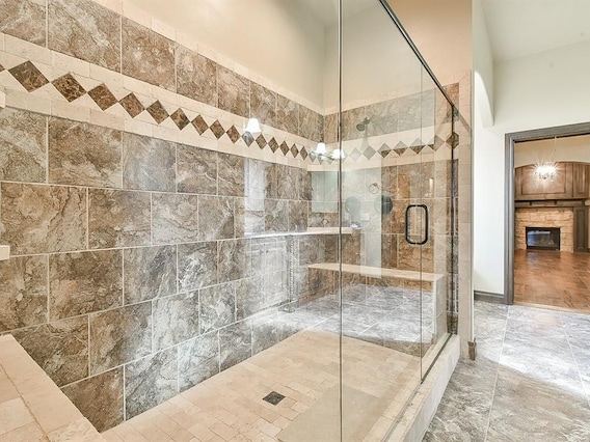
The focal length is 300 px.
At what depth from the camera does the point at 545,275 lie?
5.44 metres

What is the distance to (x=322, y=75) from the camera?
9.73 ft

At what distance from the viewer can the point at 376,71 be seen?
2.33 m

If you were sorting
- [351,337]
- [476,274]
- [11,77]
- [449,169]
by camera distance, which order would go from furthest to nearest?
[476,274] → [449,169] → [351,337] → [11,77]

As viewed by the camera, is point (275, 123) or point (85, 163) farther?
point (275, 123)

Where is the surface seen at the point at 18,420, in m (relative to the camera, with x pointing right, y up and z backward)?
(-0.57, -0.41, -0.63)

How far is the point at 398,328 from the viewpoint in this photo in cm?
215

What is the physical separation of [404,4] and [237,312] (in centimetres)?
321

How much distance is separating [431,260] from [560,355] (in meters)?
1.37

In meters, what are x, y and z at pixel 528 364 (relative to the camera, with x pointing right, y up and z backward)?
(1.82, -1.12, -2.32)

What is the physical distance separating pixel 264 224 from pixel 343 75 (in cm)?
130

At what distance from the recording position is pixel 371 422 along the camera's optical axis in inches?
56.2

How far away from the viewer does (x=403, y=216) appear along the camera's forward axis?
2364mm

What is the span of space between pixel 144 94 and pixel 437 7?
101 inches

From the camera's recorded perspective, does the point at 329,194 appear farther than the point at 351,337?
Yes

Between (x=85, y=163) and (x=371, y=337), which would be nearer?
(x=85, y=163)

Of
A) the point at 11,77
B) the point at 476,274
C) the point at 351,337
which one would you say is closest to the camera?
the point at 11,77

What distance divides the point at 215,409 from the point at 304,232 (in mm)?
1702

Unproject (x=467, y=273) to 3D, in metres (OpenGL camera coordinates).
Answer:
(1.44, -0.44, -2.47)

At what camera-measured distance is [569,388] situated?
6.55ft

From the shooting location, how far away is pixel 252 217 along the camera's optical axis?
95.5 inches

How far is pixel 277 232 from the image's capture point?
2.68 metres

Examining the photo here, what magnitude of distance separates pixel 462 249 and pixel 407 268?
0.55m
